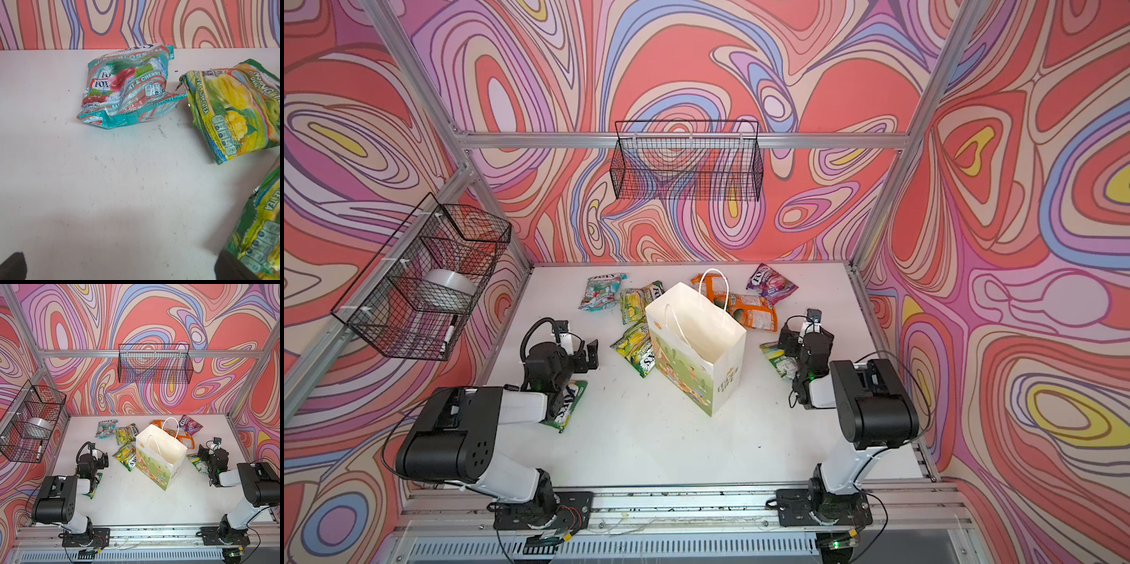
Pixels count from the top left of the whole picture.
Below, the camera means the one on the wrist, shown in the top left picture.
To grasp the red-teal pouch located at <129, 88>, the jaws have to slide right.
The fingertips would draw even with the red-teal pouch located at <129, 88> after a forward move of 16.7 centimetres.
